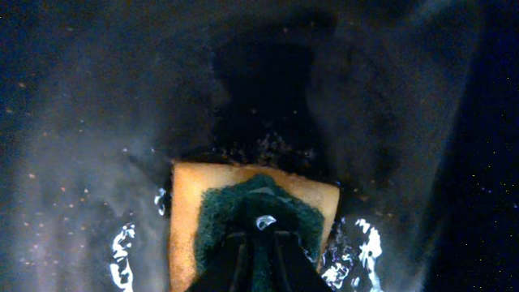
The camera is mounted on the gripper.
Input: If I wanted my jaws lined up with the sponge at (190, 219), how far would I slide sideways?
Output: left by 2.2 centimetres
